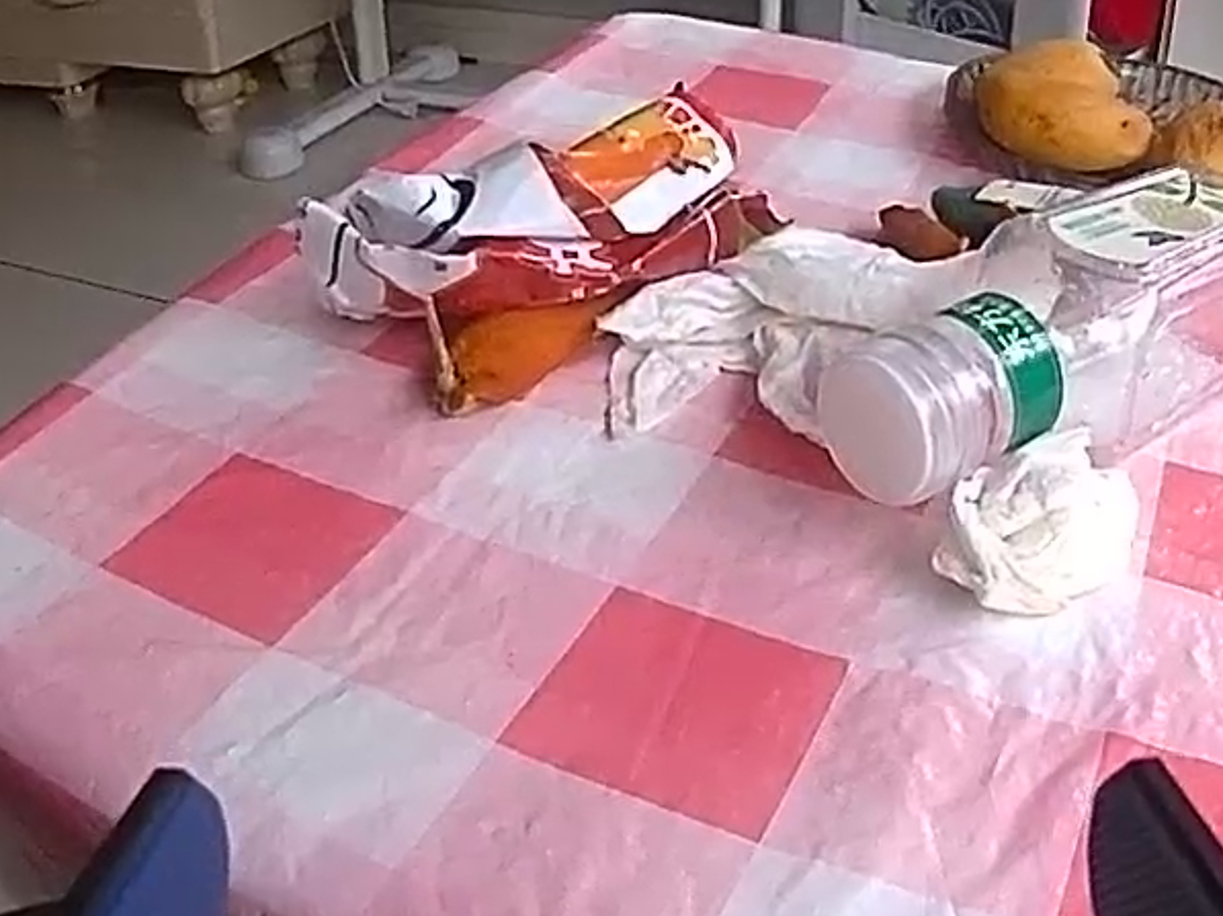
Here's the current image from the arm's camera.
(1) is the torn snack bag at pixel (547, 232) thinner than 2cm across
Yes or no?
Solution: No.
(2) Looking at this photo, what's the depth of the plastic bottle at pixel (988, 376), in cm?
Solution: In this image, the depth of the plastic bottle at pixel (988, 376) is roughly 28.1cm.
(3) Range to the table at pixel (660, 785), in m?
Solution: The table at pixel (660, 785) is at a depth of 0.236m.
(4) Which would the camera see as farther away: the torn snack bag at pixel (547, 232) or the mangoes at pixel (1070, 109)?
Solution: Of the pair the torn snack bag at pixel (547, 232) and the mangoes at pixel (1070, 109), the one farther out is the mangoes.
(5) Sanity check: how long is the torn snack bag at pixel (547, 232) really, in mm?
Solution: In real life, the torn snack bag at pixel (547, 232) is about 131mm long.
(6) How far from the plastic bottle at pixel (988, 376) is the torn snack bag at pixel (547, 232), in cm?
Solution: A straight line from the torn snack bag at pixel (547, 232) to the plastic bottle at pixel (988, 376) would be 12.6cm long.
